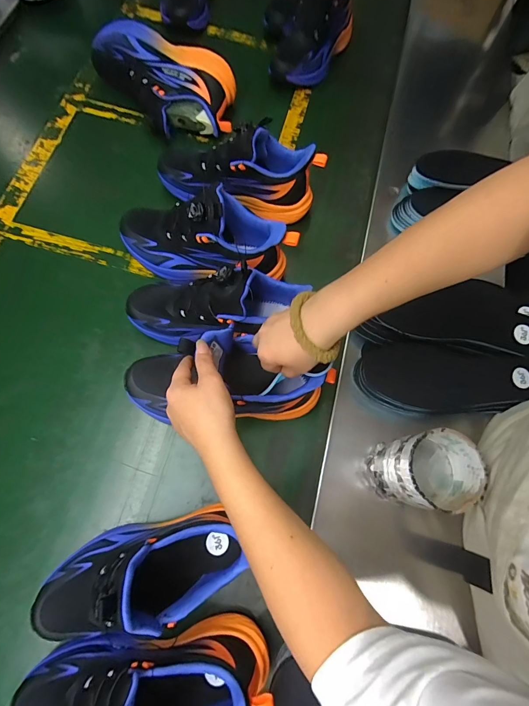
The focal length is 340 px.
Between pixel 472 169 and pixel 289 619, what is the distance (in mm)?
665

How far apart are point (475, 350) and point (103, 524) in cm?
53.9

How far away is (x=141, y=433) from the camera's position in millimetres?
472

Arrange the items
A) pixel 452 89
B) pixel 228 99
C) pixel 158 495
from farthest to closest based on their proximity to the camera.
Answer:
pixel 452 89, pixel 228 99, pixel 158 495

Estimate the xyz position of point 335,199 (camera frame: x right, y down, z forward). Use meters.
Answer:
(0.132, -0.284, 0.651)

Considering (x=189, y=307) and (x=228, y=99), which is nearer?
(x=189, y=307)

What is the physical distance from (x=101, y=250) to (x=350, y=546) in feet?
2.004

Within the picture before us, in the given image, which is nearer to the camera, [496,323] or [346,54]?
[496,323]

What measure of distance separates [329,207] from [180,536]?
588mm

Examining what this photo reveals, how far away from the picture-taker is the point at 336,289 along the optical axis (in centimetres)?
30.2

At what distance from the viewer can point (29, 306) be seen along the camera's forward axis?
0.529 metres

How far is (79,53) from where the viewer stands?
822 millimetres

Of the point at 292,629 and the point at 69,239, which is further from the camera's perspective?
the point at 69,239

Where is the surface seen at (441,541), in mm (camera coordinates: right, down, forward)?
(237, 253, 444)

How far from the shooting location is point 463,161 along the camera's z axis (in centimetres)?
56.5

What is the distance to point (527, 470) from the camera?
0.761 feet

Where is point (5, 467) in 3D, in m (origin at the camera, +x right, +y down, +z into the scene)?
(-0.345, 0.154, 0.452)

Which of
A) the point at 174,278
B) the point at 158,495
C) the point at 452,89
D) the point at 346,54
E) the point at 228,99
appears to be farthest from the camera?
the point at 452,89

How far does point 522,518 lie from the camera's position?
217 mm

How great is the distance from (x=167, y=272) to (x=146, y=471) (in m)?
0.297

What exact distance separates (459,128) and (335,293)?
118.3 cm

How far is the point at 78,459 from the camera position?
1.493ft

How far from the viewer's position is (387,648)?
20.8 centimetres
